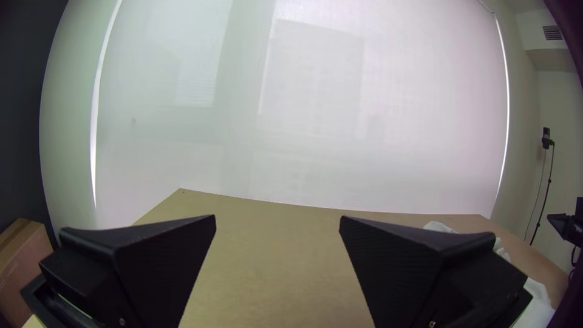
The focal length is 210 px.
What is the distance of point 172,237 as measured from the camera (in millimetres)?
64

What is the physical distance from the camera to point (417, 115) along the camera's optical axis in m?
0.558

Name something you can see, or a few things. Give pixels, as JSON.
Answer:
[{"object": "shirt", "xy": [535, 304]}]

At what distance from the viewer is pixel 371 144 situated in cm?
56.9

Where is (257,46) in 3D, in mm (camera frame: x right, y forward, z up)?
(-56, 508, 331)

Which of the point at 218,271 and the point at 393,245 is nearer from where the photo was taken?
the point at 393,245

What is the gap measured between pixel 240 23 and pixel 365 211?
66.3 centimetres

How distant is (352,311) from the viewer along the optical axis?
0.210 meters

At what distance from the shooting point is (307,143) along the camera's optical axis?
56.2 cm

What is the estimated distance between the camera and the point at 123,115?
0.524 m

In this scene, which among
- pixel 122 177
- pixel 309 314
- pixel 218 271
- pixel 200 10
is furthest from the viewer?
pixel 122 177

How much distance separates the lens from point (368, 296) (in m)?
0.072

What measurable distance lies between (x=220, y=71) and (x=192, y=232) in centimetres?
53.8

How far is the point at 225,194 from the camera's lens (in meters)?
0.577

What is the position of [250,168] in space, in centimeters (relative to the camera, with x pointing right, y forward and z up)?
(-7.5, 56.7, -0.5)

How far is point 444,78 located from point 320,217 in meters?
0.673

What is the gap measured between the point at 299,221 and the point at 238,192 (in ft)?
0.646

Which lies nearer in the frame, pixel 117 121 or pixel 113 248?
pixel 113 248
